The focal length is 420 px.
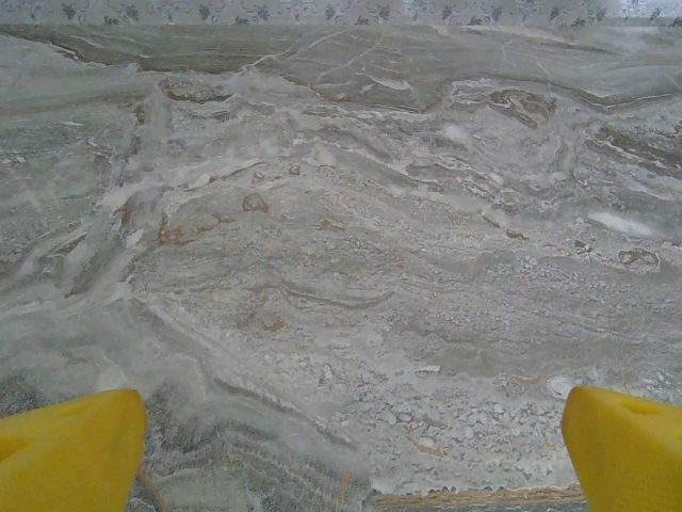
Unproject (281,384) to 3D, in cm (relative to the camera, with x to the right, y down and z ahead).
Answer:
(-2.5, 5.0, 16.3)

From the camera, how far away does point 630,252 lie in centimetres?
21.7

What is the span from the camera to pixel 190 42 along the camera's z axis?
0.335 m

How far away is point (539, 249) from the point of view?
8.45 inches

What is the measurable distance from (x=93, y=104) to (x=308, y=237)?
0.608ft

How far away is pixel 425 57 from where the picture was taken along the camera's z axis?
340mm

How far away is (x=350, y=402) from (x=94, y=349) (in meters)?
0.105

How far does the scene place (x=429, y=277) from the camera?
0.653 ft

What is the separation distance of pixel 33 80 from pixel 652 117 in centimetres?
44.2

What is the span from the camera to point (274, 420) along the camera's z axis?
0.504 ft

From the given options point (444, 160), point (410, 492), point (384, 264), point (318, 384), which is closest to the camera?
point (410, 492)

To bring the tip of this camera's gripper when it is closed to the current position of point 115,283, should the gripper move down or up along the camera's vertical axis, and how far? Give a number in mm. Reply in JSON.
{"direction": "up", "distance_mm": 23}

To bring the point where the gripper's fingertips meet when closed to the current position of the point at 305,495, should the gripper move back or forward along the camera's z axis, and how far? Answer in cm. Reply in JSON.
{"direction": "forward", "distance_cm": 4.6}

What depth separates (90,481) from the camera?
0.076 meters

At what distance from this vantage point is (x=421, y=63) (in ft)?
1.093

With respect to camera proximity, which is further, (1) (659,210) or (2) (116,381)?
(1) (659,210)

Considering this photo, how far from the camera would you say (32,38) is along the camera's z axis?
1.060 ft

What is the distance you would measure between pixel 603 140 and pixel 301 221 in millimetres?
215

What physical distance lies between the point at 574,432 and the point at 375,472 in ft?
0.254

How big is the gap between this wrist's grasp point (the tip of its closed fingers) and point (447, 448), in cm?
7.6

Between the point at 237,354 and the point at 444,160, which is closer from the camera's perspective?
the point at 237,354

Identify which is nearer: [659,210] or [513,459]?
[513,459]

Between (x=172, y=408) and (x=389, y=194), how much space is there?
15.0 cm

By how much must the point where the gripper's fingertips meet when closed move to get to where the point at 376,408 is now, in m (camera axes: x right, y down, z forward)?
(0.010, 0.022, 0.066)

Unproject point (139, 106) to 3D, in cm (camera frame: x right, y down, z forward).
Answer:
(-13.7, -10.0, 27.5)

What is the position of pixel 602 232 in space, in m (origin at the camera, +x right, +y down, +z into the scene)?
(0.139, -0.013, 0.225)

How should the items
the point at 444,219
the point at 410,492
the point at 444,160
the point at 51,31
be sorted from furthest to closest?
the point at 51,31
the point at 444,160
the point at 444,219
the point at 410,492
